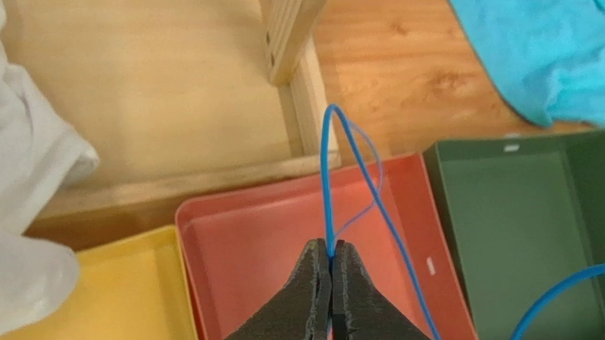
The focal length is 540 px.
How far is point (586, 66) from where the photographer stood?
0.547 m

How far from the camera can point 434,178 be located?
17.64 inches

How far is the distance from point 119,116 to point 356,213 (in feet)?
0.701

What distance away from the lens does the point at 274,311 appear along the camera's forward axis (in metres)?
0.094

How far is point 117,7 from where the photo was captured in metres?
0.472

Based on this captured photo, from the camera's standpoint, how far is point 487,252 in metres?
0.491

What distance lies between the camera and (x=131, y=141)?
44.2cm

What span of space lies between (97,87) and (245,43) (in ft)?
0.430

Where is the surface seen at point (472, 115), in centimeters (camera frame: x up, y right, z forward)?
(5.5, 17.1, 53.2)

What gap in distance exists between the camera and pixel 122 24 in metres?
0.468

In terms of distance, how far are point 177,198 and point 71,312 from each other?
0.116 metres

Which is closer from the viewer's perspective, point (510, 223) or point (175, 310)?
point (175, 310)

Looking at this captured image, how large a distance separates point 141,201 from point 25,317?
0.143 meters

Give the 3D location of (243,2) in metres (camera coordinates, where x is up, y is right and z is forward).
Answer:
(0.152, -0.053, 0.501)

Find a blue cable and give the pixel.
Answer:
[325, 169]

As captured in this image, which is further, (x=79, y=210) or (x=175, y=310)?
(x=175, y=310)

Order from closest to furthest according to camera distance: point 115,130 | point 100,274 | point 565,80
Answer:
point 100,274
point 115,130
point 565,80

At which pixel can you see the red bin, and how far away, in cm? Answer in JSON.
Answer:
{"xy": [232, 248], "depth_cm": 43.9}

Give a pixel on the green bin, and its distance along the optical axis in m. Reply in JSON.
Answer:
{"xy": [544, 248], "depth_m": 0.506}

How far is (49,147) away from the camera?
0.376 m
